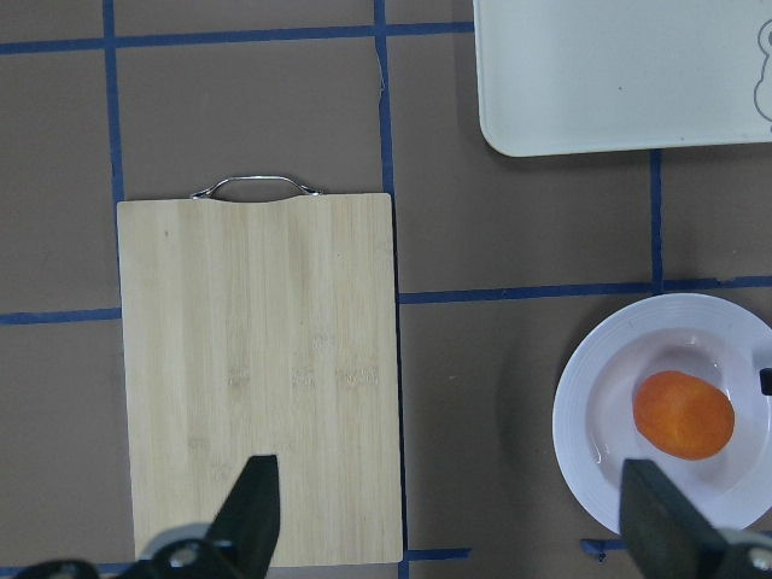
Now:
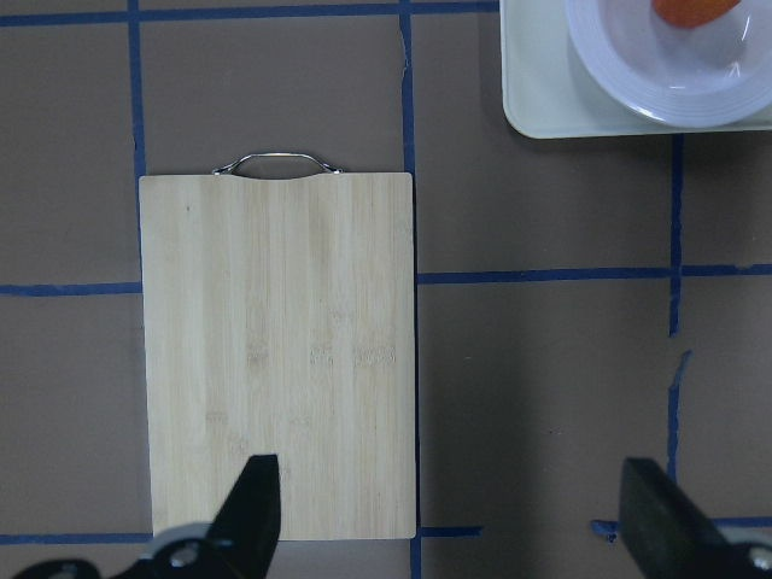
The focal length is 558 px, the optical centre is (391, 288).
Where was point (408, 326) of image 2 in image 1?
[390, 347]
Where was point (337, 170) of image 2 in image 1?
[315, 192]
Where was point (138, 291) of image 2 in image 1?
[117, 317]
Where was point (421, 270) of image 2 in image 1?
[402, 290]
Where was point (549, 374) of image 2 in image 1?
[533, 392]
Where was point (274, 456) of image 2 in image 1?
on the gripper
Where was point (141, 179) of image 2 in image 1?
[119, 204]
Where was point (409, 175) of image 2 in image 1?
[388, 195]
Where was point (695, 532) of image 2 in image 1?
on the gripper
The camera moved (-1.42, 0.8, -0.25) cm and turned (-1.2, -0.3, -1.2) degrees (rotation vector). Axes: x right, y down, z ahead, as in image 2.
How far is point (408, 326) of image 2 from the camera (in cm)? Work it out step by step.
Same point in image 1: (390, 347)
Lens distortion: small
Without the rotation = (390, 347) rotated by (1.2, 0.3, 1.2) degrees = (392, 335)
Disparity in x = 392 - 408 = -16 px
Pixels from centre = 392 - 391 = 1 px
Depth = (focal length × move right - pixels from centre × move ahead) / disparity = (558 × (-1.42) - 1 × (-0.25)) / (-16) = (-792.36 - (-0.25)) / (-16) = -792.11 / (-16) = 49.5 cm
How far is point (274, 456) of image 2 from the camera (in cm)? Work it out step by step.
Same point in image 1: it moves with the camera, so can't triangulate
Estimated depth ≈ 14.9 cm
